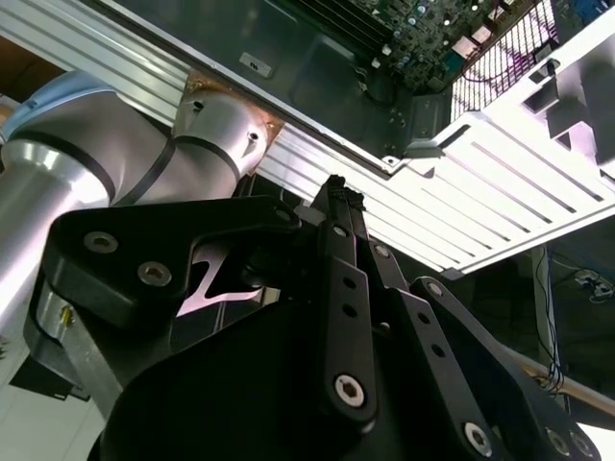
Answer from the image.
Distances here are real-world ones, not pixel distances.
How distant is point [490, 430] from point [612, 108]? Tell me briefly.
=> That's roughly 17.2 inches.
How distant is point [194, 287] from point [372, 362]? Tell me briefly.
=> That's roughly 1.9 inches.
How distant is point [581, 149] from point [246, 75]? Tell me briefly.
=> That's roughly 17.6 inches.
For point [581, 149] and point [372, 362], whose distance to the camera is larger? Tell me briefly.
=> Point [581, 149].
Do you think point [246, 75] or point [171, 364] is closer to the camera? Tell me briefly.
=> Point [171, 364] is in front.
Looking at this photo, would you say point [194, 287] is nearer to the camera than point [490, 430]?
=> Nope
